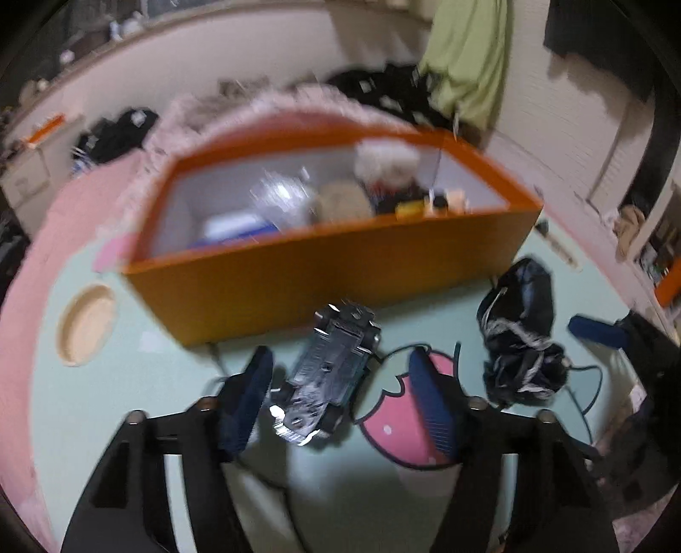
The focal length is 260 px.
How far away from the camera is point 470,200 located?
0.645 ft

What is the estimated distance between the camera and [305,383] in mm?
100

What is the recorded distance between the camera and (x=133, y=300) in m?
0.144

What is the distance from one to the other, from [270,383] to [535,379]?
0.136 metres

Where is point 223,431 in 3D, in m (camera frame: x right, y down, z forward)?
(-0.035, 0.043, 0.064)

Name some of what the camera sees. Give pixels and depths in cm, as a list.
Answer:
- orange box (341, 272): 11.5 cm
- upturned dark toy car (332, 374): 10.2 cm

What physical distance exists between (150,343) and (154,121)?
1.105 metres

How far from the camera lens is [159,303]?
0.094 m

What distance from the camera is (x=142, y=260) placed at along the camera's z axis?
0.091m

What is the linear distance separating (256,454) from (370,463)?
0.168 ft

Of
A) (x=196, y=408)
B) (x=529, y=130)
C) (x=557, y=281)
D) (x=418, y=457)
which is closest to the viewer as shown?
(x=196, y=408)

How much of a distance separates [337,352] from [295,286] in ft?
0.109

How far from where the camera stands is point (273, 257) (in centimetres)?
9.5

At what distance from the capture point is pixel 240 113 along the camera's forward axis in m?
0.412

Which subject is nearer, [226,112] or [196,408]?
[196,408]

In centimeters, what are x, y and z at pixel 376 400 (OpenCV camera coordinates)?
(1.7, 5.5, 11.7)

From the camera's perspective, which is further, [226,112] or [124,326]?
[226,112]

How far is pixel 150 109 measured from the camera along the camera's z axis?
2.322ft
